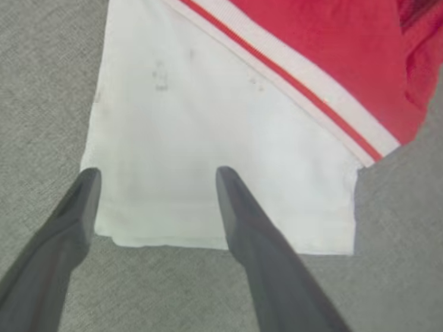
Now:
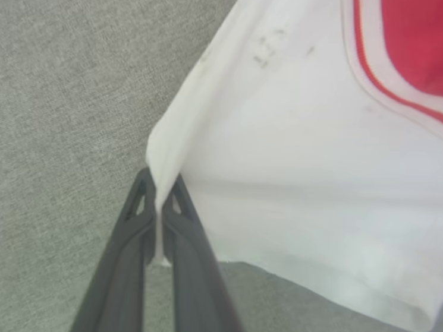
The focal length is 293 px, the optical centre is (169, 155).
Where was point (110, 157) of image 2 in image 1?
out of view
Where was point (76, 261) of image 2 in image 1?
out of view
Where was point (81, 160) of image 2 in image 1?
out of view
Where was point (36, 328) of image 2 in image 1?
out of view
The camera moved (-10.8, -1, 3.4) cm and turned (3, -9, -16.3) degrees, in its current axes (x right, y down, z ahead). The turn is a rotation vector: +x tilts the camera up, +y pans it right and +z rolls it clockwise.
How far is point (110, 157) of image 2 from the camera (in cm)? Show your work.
In image 1: out of view, so can't triangulate
Depth ≈ 13.3 cm
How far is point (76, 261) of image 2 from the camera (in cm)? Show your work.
In image 1: out of view, so can't triangulate
Depth ≈ 13.3 cm
